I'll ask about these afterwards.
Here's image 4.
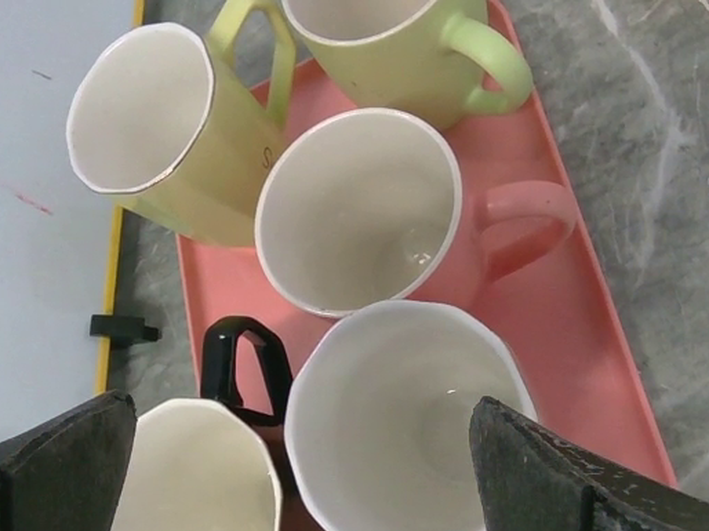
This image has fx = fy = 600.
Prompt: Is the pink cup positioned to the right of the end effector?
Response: yes

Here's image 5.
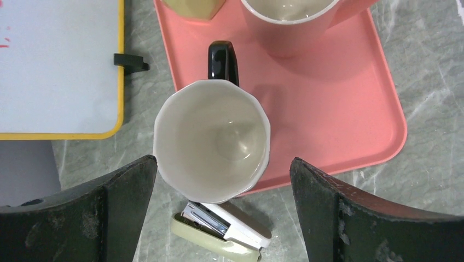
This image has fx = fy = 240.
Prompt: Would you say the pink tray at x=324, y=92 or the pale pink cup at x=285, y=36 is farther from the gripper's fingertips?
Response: pink tray

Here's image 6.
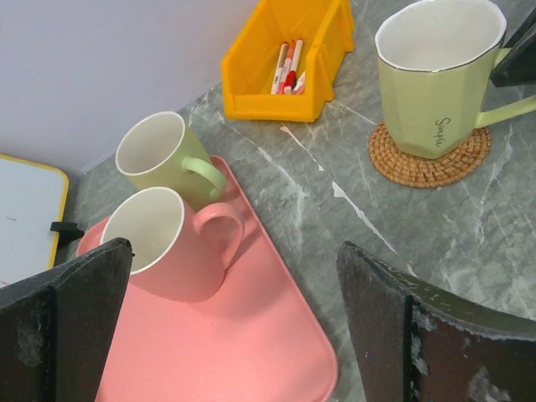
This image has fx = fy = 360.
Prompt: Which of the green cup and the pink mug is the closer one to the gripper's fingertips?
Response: pink mug

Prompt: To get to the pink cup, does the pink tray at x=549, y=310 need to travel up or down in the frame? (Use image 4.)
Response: up

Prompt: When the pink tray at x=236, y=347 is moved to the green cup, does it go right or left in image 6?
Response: left

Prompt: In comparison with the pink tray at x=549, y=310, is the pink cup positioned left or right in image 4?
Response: left

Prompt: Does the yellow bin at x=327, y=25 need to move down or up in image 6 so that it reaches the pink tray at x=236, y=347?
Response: down

